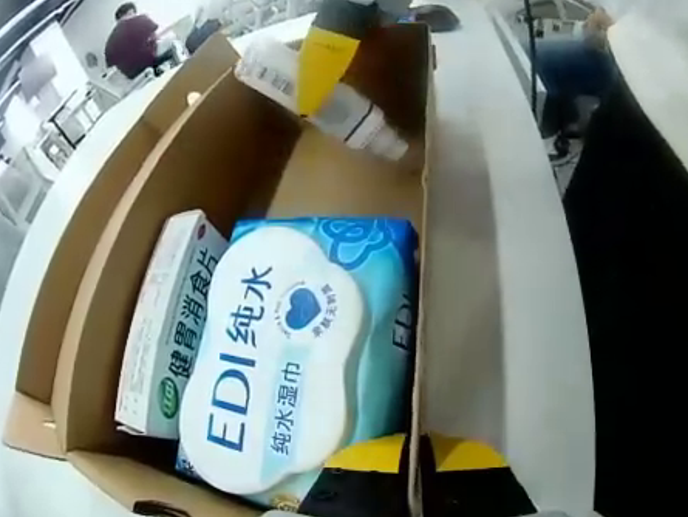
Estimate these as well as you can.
Looking at this photo, what's the depth of the spot at pixel (402, 89) in inches? Round it. Reply in plain English.
Close to 9 inches.
Estimate depth: the spot at pixel (450, 31). I need it in inches. Round it. Reply in plain English.
Depth: 14 inches.
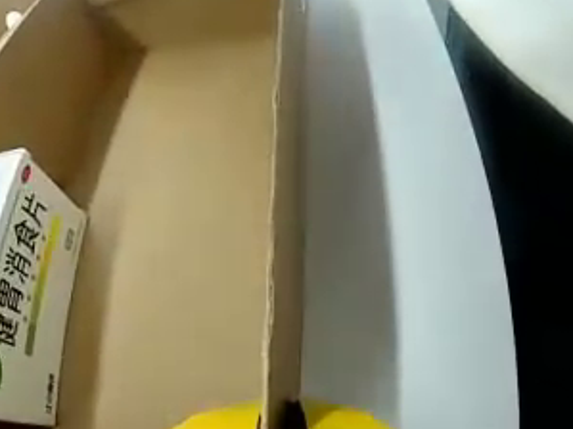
Looking at this photo, what's the depth of the spot at pixel (259, 39) in inches? Round it. Reply in plain English.
Close to 10 inches.
Estimate depth: the spot at pixel (161, 31). I need it in inches. Round it. Reply in plain English.
Depth: 10 inches.
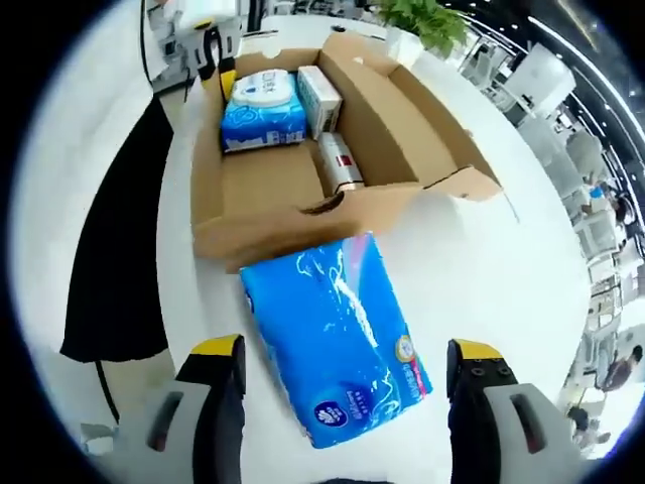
Looking at this photo, what's the depth of the spot at pixel (486, 330) in inches? Round it. Reply in plain English.
Close to 8 inches.
Estimate depth: the spot at pixel (283, 263). I need it in inches. Round it. Reply in plain English.
Depth: 5 inches.
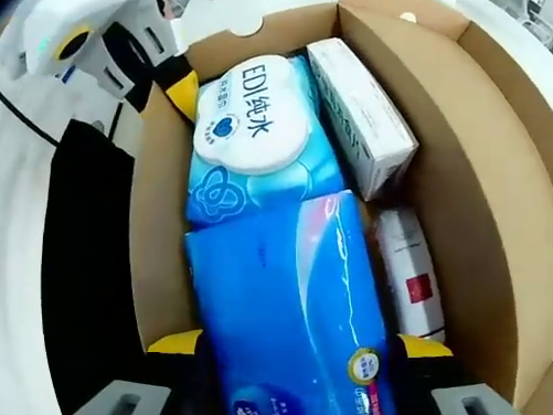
Looking at this photo, what's the depth of the spot at pixel (428, 80) in inches? Round it. Reply in plain English.
Close to 4 inches.
Estimate depth: the spot at pixel (267, 80). I need it in inches. Round it. Reply in plain English.
Depth: 6 inches.
